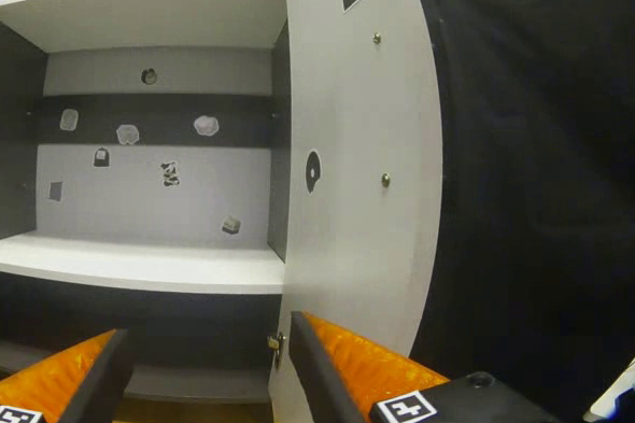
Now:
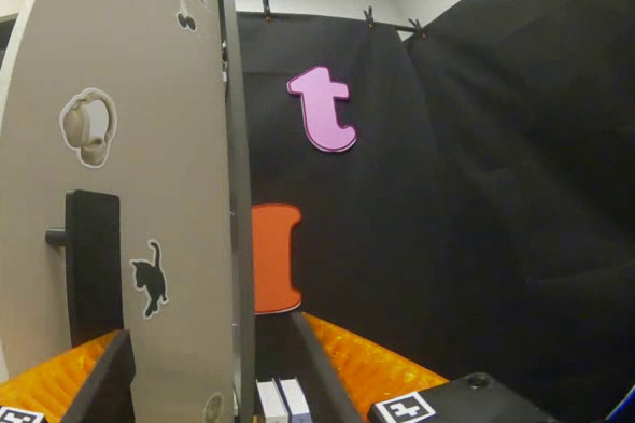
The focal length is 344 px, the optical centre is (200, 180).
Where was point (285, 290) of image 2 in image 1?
hidden
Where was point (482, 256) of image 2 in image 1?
[493, 194]
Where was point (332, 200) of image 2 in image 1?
hidden
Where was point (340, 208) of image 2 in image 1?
hidden
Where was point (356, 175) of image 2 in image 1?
hidden
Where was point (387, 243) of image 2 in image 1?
hidden
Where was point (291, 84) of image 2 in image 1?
hidden
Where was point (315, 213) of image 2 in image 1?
hidden
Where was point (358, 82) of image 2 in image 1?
hidden
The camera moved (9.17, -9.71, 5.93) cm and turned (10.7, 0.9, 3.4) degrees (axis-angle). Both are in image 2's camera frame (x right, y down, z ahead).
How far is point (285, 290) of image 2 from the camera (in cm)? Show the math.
Match in image 1: hidden, so can't triangulate
Depth ≈ 75.9 cm
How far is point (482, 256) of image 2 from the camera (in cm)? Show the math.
Match in image 1: (493, 194)
Lens distortion: too large to triangulate
Depth ≈ 65.7 cm
